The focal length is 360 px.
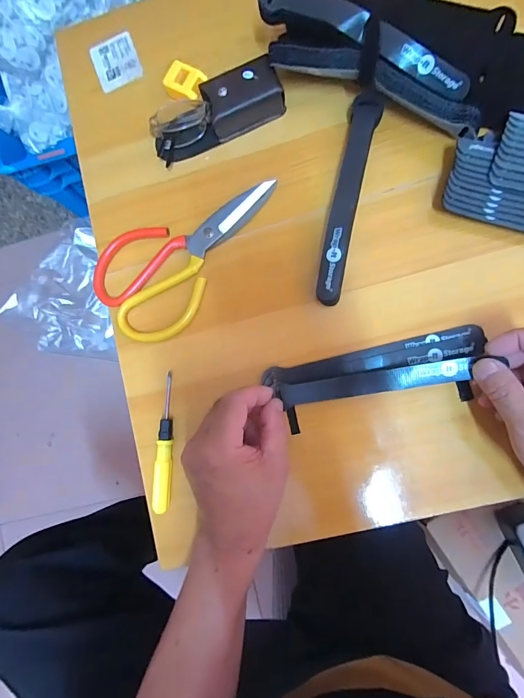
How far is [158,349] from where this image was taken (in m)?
0.367

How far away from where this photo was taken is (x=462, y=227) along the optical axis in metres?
0.339

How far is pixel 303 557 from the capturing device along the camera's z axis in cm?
44.3

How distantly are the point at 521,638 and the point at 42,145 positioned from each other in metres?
1.123

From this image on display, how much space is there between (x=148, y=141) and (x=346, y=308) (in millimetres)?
280

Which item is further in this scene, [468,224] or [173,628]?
[468,224]

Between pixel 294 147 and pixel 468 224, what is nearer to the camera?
pixel 468 224

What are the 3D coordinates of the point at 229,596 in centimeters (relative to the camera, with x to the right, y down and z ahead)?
(-2.5, 18.9, 27.7)

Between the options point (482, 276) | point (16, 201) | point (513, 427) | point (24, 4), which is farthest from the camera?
point (16, 201)

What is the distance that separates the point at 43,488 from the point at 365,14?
3.744 ft

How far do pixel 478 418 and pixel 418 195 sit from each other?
8.45 inches

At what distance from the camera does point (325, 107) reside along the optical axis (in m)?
0.366

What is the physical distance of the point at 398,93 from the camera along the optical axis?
32.2 cm

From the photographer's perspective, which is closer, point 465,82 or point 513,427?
point 513,427

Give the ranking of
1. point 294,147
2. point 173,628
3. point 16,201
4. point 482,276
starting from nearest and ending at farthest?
point 173,628
point 482,276
point 294,147
point 16,201

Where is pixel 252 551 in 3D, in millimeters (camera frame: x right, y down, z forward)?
(-7, 158, 283)

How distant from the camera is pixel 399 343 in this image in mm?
337

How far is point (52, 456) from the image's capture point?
0.973 meters

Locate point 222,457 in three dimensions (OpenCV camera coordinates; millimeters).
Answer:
(-29, 80, 269)

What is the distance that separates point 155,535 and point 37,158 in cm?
64.5

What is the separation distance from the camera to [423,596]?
1.298ft

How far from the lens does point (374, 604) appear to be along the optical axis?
16.18 inches

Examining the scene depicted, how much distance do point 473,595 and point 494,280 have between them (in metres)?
0.506
